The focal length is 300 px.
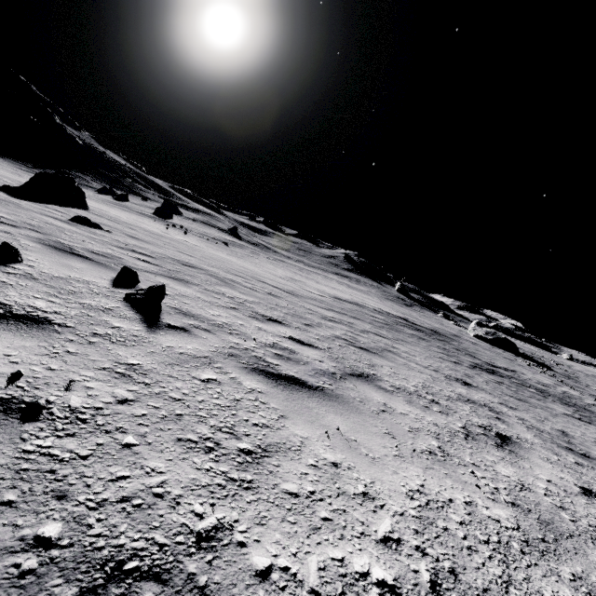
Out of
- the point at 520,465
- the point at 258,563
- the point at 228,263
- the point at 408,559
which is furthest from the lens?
the point at 228,263

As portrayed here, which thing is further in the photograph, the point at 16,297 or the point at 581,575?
the point at 16,297

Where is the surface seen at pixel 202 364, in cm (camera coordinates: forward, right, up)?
(268, -86, -60)

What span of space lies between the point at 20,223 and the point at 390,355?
26.8 ft

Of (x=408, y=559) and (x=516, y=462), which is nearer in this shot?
(x=408, y=559)

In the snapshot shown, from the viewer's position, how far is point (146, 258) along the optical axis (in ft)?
23.4

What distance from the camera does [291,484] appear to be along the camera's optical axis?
163 centimetres

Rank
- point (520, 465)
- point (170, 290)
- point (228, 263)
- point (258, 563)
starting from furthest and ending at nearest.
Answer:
point (228, 263)
point (170, 290)
point (520, 465)
point (258, 563)

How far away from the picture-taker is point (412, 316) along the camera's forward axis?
3100 centimetres

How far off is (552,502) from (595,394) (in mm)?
33057

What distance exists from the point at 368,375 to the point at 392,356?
10.5 feet

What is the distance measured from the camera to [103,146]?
6469 centimetres

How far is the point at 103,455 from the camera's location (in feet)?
4.36

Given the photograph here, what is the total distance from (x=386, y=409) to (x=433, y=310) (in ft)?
229

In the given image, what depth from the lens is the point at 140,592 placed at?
0.90 meters

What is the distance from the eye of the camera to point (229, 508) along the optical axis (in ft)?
4.32

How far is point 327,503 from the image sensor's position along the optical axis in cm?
159

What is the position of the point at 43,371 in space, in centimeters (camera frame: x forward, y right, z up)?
(174, -148, -43)

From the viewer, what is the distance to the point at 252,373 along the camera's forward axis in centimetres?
293

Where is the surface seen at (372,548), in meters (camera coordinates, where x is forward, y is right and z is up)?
(1.41, 0.36, -1.19)

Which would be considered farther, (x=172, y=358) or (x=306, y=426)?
(x=172, y=358)

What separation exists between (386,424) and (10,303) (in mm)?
3488

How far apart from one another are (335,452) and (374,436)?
0.69 m
